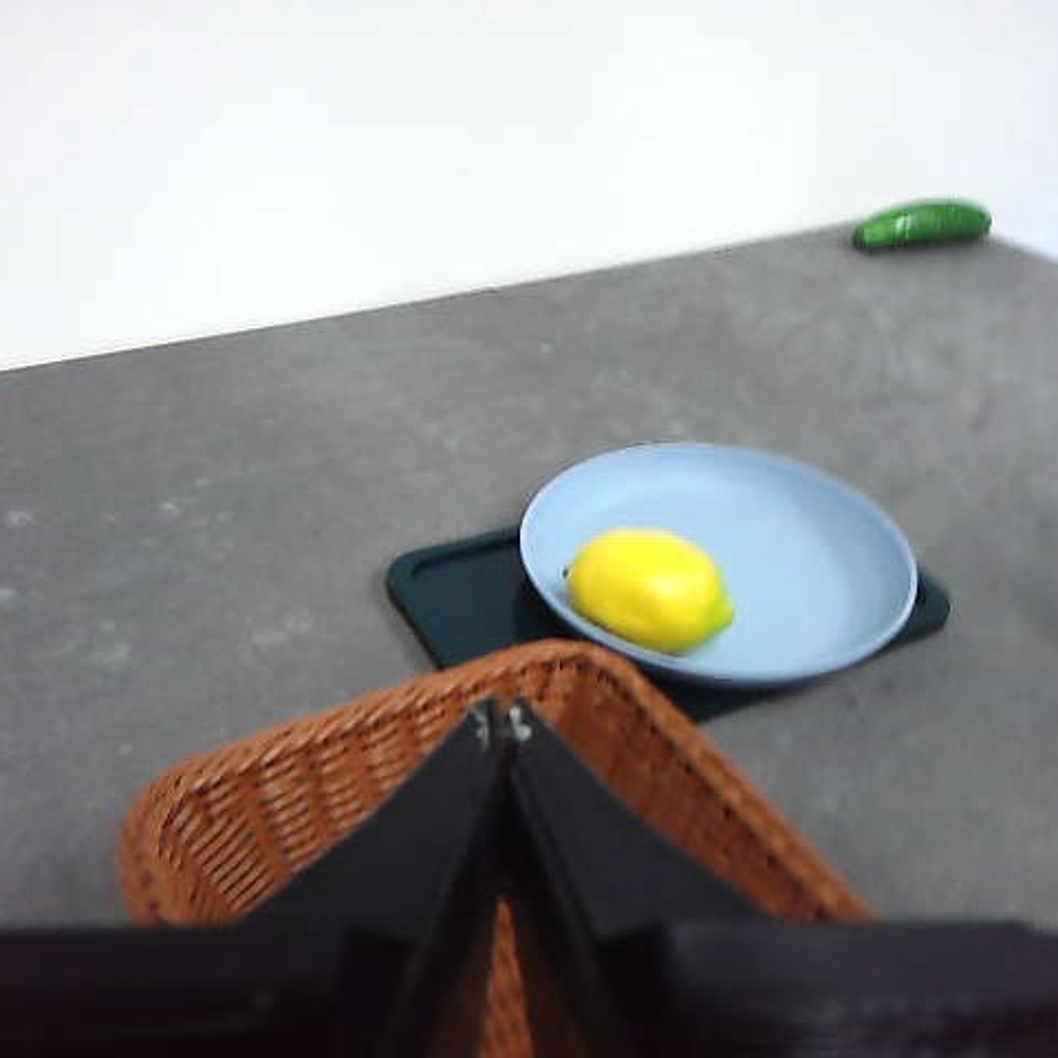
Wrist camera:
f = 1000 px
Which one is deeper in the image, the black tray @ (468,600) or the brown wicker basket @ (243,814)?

the black tray

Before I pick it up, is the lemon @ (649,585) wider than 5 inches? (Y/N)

N

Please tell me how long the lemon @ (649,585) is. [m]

0.077 metres

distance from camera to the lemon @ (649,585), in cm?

45.5 centimetres

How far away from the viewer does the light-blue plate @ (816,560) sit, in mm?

565 millimetres

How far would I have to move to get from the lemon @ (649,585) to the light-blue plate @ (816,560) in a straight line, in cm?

15.6 centimetres

